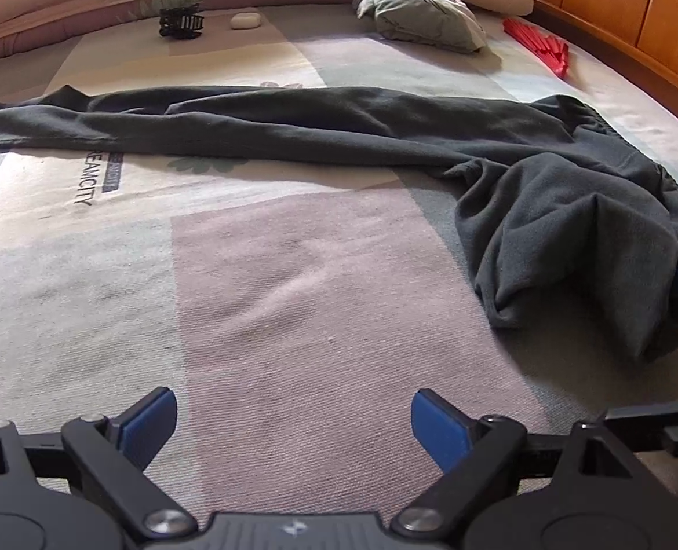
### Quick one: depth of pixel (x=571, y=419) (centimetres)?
19.9 centimeters.

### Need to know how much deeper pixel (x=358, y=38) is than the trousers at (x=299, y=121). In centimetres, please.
22.8 centimeters.

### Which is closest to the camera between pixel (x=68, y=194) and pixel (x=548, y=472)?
Pixel (x=548, y=472).

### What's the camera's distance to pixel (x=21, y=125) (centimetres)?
33.6 centimeters.

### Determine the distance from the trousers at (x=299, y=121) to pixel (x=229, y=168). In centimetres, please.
7.7 centimeters.

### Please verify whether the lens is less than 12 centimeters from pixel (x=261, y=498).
No.

